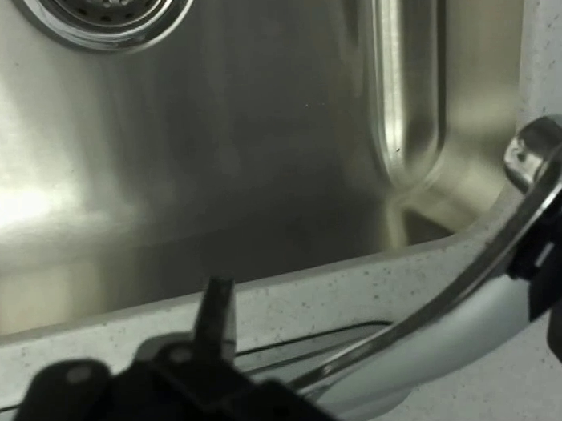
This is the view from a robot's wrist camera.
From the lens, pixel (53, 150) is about 16.0 in away.
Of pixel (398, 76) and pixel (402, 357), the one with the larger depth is pixel (398, 76).
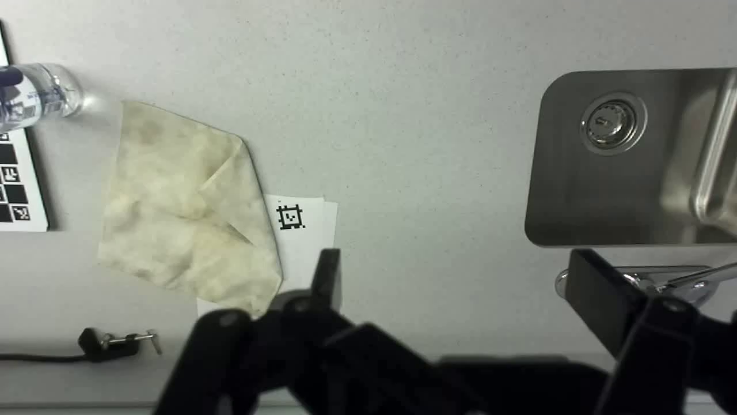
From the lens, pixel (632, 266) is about 26.6 in away.
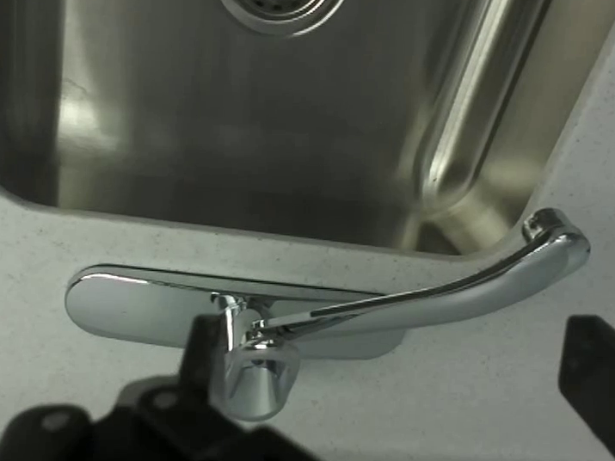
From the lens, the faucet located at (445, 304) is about 13.2 in away.
